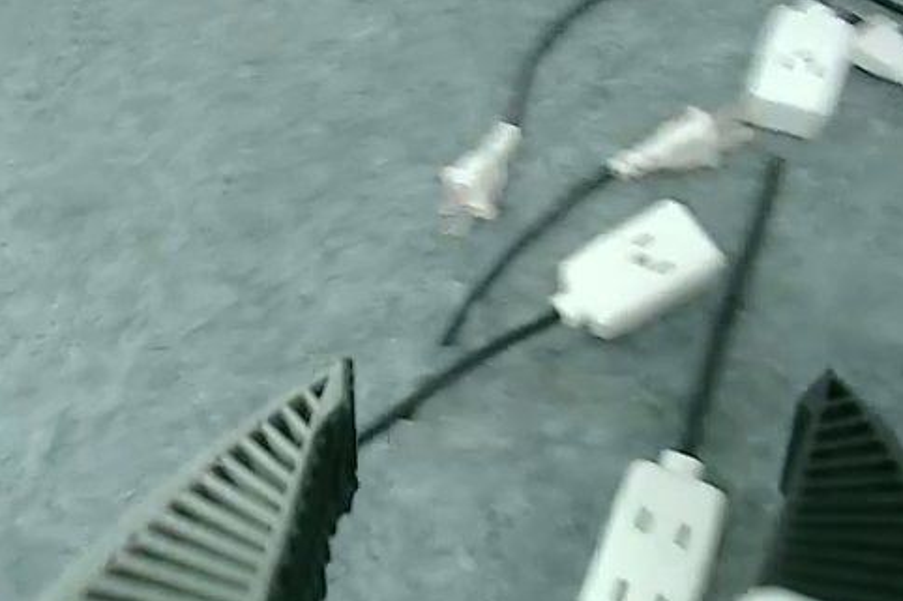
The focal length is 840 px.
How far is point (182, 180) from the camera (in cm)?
36.1
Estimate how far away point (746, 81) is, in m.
0.35
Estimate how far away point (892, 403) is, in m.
0.28
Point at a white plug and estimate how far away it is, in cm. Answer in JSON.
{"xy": [804, 55], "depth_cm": 32.8}
